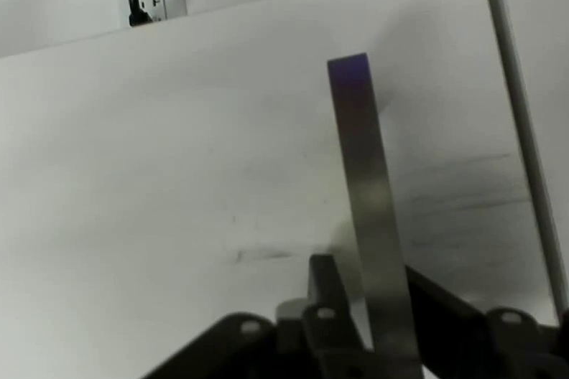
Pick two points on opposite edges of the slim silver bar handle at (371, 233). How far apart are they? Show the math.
True size ≈ 1.2 cm
Edges: (355, 236), (397, 229)
Size in the image = √((397 - 355)² + (236 - 229)²) = 43 px
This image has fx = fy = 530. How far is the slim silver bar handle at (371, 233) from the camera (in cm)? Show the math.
Depth = focal length · true size / size in the image = 530 · 1.2 / 43 = 14.8 cm
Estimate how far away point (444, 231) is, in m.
0.183
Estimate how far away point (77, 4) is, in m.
0.586
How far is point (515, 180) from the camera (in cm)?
18.2
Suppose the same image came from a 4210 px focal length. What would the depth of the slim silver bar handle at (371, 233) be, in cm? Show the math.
Depth = focal length · true size / size in the image = 4210 · 1.2 / 43 = 117.5 cm
